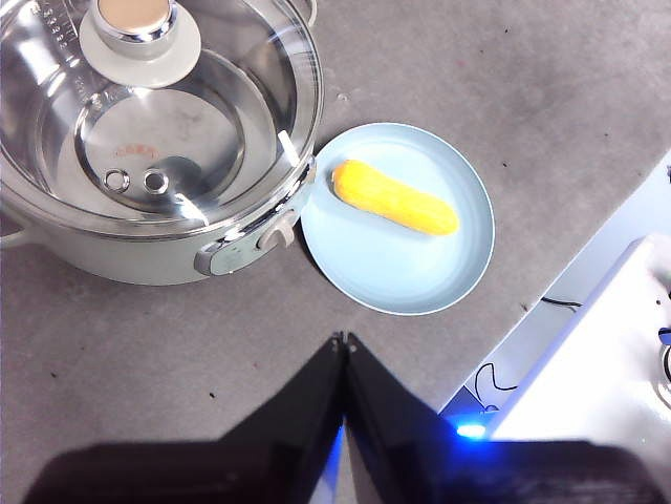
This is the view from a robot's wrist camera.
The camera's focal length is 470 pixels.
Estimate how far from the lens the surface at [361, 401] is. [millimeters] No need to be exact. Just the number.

93

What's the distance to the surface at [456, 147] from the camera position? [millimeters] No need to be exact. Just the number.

532

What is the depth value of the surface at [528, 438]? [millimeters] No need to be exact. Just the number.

459

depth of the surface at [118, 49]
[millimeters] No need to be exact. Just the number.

281

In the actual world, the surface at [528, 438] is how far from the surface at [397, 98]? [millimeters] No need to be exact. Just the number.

376

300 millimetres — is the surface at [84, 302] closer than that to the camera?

nope

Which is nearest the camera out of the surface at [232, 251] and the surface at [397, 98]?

surface at [232, 251]

